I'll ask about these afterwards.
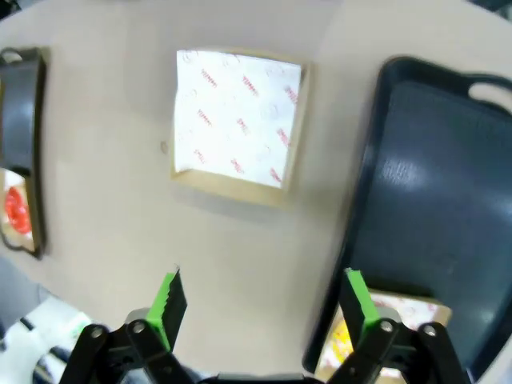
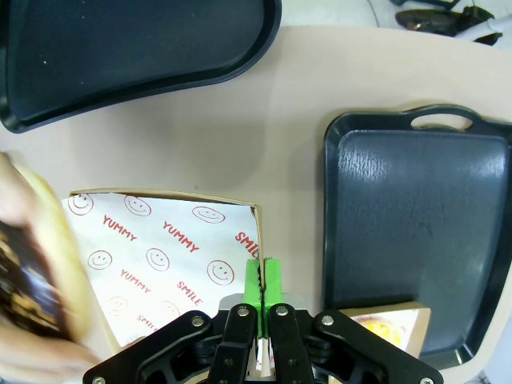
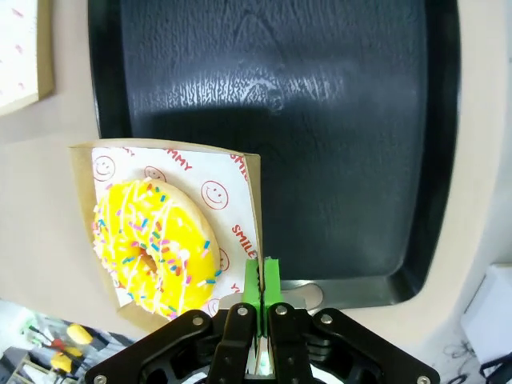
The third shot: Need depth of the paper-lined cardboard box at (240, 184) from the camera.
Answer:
5.6 inches
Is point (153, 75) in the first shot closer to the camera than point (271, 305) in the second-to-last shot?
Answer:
nope
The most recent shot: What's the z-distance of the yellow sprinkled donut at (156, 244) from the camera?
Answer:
5.8 inches
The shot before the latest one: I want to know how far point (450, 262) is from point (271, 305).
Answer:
13.3 inches
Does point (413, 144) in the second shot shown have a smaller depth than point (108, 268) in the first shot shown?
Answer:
yep
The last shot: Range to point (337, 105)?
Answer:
8.3 inches
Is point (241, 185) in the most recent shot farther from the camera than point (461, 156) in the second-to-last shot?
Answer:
nope
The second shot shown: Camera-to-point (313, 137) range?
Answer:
12.3 inches
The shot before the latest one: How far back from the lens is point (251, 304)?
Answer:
4.4 inches
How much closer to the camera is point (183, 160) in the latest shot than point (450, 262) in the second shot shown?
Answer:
7.2 inches
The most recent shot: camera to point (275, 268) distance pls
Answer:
5.1 inches
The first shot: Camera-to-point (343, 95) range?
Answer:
10.6 inches
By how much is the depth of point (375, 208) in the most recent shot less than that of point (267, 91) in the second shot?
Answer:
2.4 inches
